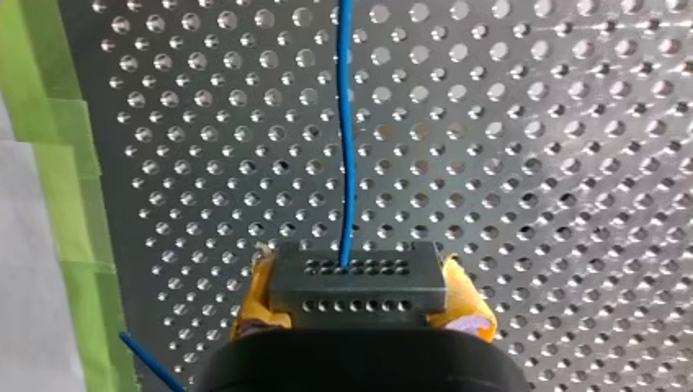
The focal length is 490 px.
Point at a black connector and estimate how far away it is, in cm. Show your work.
Position in the image: (357, 275)
Edge pixels: (270, 285), (443, 285)
Apparent size = 443 - 270 = 173 px
True size ~ 4.1 cm
Distance = focal length * true size / apparent size = 490 * 4.1 / 173 = 11.6 cm
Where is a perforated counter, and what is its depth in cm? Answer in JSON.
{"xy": [572, 164], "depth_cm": 26.9}
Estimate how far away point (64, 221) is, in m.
0.318
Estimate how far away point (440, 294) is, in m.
0.114
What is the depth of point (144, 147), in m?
0.292
